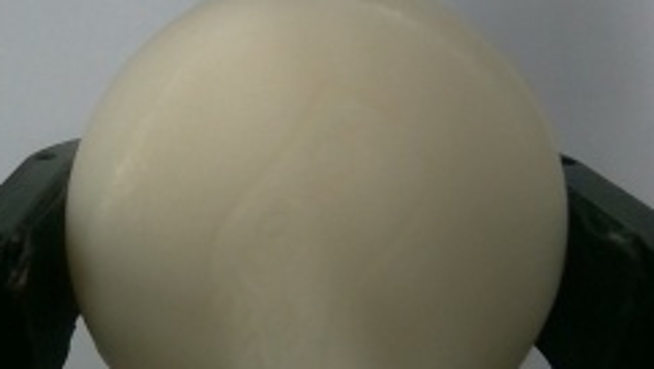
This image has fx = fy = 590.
<question>What's the range from the camera to pixel 245,88, in cm? Number only.</question>
<answer>6.3</answer>
<question>Which of these is closer to the viewer: pixel 364,234 or pixel 652,74?</question>
<answer>pixel 364,234</answer>
<question>Tell me the distance from the camera to pixel 4,204. [cm] Number only.</question>
<answer>6.7</answer>
